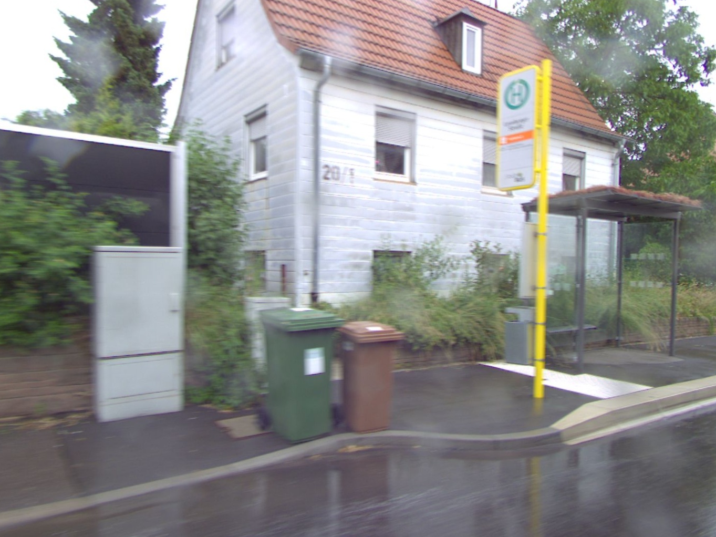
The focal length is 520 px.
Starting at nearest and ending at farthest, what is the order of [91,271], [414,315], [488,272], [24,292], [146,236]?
[24,292] < [91,271] < [146,236] < [414,315] < [488,272]

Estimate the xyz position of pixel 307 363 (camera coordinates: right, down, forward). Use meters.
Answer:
(-0.44, 0.77, 4.32)

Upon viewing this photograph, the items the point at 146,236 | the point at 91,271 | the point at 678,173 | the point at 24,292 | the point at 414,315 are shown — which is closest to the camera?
the point at 24,292

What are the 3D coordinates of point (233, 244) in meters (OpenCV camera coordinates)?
(-1.66, -0.31, 6.79)

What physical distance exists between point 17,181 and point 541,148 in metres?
5.41

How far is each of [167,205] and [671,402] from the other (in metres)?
6.33

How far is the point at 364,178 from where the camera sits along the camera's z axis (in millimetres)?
9377

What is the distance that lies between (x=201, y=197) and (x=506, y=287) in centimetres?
583

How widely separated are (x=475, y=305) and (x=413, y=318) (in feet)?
3.87

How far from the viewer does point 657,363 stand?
8.27m

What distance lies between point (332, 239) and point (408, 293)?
1784 mm

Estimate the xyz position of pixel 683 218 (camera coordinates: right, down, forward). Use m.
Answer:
(9.27, -1.35, 15.45)

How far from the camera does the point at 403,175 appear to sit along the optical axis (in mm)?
10129

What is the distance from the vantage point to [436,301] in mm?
9052

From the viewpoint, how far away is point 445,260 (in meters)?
10.6

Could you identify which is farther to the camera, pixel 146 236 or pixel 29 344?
pixel 146 236

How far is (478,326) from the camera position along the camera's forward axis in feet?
26.3

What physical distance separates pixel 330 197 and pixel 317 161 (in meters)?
0.62

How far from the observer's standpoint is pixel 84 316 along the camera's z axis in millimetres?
4874

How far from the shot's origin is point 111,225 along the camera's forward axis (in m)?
4.97

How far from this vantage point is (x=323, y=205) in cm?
884

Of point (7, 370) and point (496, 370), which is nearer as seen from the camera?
point (7, 370)

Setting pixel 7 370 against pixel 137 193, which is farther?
pixel 137 193
